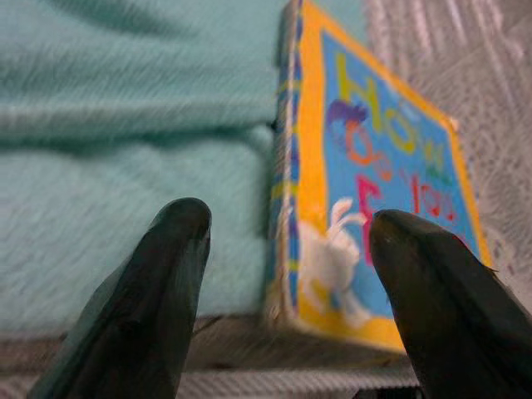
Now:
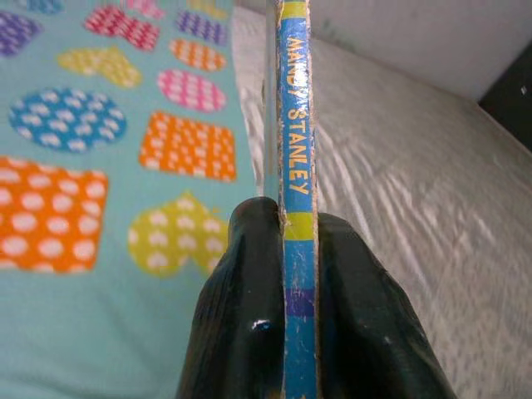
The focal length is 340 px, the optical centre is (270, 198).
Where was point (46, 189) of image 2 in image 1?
out of view
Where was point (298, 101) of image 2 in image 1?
moved
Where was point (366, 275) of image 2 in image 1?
on the gripper
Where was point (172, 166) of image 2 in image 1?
out of view
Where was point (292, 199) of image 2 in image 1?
moved
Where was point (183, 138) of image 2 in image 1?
out of view
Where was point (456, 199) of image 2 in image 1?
out of view
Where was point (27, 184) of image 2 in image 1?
out of view
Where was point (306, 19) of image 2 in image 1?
moved
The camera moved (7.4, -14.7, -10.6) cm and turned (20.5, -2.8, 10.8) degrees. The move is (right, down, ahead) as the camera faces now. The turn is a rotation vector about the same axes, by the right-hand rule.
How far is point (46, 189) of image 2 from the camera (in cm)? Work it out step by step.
Match in image 1: out of view, so can't triangulate
Depth ≈ 35.4 cm
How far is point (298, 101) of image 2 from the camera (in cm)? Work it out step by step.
Match in image 1: it moved, so can't triangulate
Depth ≈ 8.3 cm
